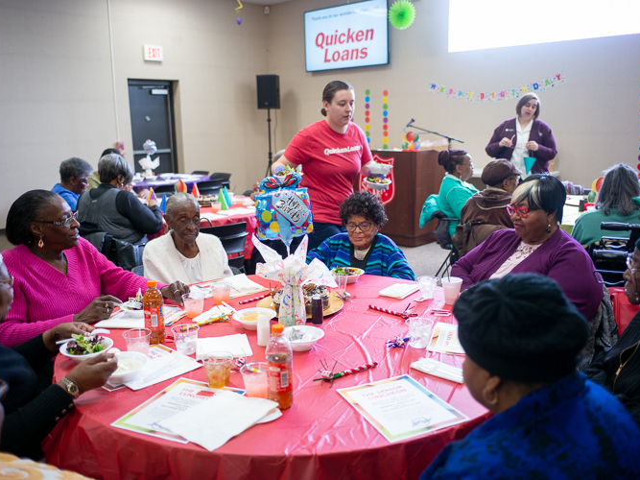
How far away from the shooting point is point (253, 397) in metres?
1.54

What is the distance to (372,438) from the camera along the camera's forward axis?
1.36 metres

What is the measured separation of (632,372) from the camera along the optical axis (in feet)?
5.48

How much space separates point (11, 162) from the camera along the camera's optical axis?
24.7 ft

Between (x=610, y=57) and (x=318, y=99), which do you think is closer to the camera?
(x=610, y=57)

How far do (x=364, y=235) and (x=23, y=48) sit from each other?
22.7 feet

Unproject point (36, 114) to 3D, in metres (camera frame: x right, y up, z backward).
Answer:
(-4.21, 1.86, -7.66)

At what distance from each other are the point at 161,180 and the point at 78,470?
19.9ft

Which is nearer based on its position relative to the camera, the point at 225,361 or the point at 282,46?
the point at 225,361

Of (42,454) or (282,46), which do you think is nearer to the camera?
(42,454)

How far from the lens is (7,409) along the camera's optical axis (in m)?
1.61

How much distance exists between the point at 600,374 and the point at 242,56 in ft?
31.0

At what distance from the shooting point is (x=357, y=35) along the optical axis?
8647 mm

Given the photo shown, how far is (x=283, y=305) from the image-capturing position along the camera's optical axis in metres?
2.09

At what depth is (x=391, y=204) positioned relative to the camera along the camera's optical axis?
7114mm

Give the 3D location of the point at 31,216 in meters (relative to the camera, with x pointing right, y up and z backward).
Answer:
(-1.34, 0.11, -2.38)

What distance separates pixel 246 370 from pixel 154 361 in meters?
0.42

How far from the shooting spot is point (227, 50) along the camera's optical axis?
385 inches

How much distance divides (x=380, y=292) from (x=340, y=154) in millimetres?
1505

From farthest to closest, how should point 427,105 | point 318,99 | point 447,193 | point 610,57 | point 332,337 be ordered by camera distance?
point 318,99
point 427,105
point 610,57
point 447,193
point 332,337

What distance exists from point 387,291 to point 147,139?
24.9ft

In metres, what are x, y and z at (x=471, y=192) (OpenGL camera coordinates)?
(1.37, 0.43, -4.66)

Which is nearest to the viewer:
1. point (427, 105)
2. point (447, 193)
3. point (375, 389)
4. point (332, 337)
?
point (375, 389)
